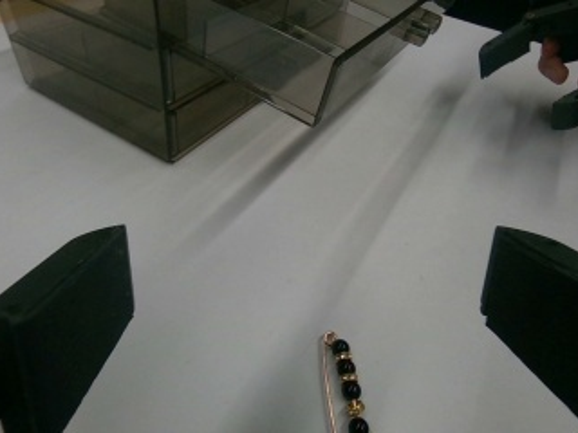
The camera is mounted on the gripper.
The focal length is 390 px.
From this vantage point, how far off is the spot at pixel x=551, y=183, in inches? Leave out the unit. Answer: 11.1
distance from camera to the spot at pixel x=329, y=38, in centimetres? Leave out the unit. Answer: 34.2
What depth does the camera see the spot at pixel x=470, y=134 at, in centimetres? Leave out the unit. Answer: 30.8
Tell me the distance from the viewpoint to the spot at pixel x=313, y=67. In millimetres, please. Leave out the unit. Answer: 151
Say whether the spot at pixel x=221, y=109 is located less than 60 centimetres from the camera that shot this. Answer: Yes.
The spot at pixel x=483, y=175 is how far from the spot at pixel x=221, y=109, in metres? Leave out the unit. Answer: 0.183
